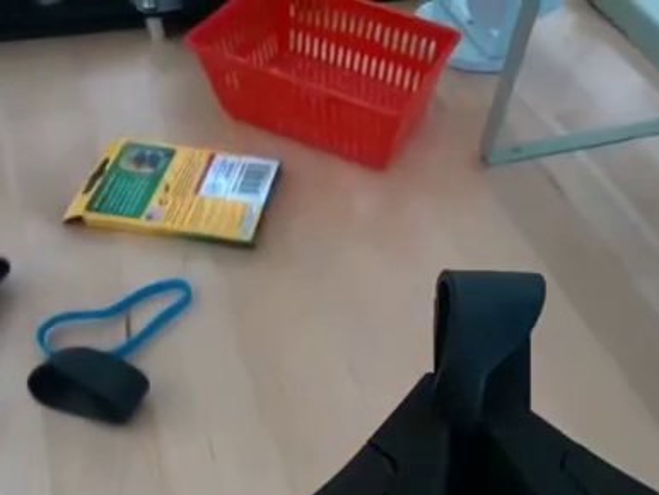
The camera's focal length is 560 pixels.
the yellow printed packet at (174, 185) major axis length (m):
0.11
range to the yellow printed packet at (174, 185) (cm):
33
